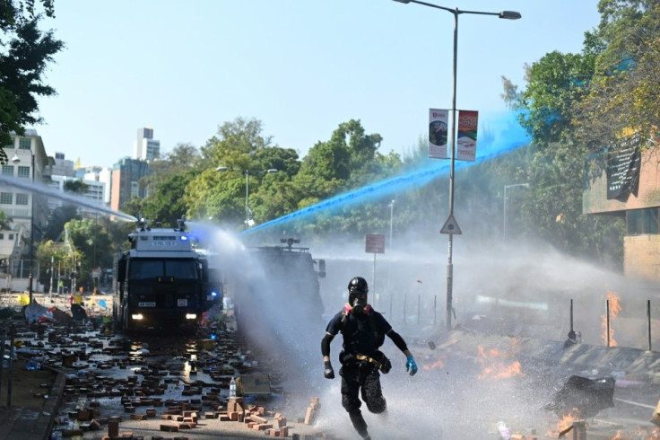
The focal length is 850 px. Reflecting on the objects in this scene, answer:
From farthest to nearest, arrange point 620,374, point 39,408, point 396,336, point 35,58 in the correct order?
point 35,58, point 620,374, point 39,408, point 396,336

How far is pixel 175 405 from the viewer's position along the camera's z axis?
1212cm

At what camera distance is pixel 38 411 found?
10.6 meters

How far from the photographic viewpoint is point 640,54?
88.4 feet

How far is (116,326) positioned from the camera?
30000 millimetres

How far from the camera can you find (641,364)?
17328 mm

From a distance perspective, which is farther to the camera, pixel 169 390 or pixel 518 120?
pixel 518 120

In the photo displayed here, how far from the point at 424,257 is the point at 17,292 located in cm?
3535

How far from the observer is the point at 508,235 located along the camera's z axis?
68.2m

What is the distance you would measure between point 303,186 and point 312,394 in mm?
55365

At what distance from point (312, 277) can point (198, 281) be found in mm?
6229

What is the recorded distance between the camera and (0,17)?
1559 centimetres

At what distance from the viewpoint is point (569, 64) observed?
4181cm

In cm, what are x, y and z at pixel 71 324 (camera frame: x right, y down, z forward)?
(-976, 394, 3212)

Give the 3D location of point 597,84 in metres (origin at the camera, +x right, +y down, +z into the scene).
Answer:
(8.66, -4.37, 27.53)

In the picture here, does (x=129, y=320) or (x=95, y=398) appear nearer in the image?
(x=95, y=398)

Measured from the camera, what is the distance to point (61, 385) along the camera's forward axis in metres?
13.4

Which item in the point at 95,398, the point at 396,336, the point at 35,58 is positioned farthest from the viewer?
the point at 35,58

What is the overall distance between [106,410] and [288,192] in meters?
54.6

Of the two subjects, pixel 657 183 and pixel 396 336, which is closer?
pixel 396 336

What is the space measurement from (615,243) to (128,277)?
35820 millimetres

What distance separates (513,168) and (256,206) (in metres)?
20.8

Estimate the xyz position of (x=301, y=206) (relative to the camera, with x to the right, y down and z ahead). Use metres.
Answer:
(-2.14, -1.05, 64.50)
